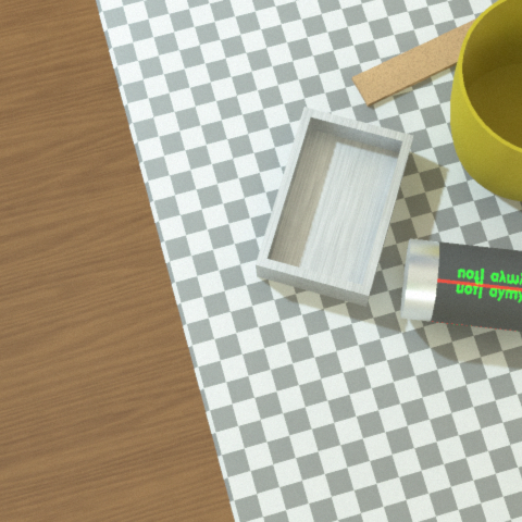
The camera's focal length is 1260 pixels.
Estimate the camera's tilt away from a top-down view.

17 deg

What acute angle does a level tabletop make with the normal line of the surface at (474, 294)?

62 deg

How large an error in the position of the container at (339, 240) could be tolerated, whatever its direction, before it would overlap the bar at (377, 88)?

2 cm

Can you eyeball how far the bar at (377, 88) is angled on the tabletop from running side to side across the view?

27 deg

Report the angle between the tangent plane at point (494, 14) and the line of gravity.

1 deg

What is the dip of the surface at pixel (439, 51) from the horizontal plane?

0 deg

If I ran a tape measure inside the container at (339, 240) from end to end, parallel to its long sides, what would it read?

8 cm

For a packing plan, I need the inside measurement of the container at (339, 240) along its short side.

5 cm

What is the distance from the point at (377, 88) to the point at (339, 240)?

9 cm

